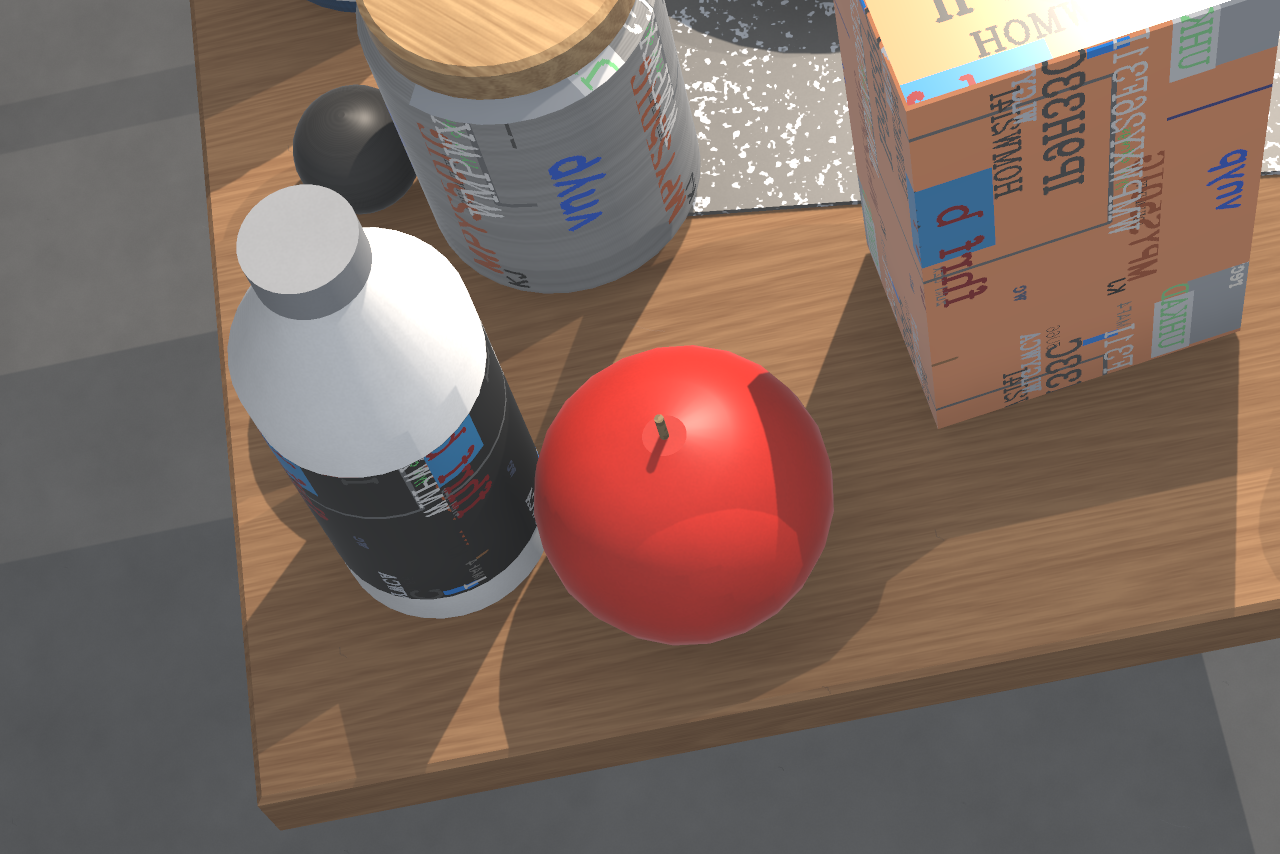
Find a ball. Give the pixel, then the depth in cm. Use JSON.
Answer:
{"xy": [353, 149], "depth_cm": 77.3}

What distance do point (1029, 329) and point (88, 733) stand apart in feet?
3.11

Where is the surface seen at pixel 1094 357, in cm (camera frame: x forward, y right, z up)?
(72.9, 12.9, 2.0)

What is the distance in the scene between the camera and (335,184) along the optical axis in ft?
2.55

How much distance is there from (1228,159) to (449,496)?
0.22 m

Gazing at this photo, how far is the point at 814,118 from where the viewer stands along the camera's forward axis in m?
0.79

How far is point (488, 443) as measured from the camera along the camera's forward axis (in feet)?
2.22

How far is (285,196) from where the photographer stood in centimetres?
61.5

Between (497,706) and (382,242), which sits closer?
(382,242)

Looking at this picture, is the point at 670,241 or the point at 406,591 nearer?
the point at 406,591

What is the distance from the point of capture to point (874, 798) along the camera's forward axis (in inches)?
56.40

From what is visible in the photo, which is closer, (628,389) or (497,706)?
(628,389)

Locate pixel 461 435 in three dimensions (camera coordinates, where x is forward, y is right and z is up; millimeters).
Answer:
(660, -46, -2)

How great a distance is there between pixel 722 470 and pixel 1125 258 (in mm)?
122

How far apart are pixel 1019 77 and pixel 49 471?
3.657ft

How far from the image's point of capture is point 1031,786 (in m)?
1.42

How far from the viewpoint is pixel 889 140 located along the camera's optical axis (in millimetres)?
637

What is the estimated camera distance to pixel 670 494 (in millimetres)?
666
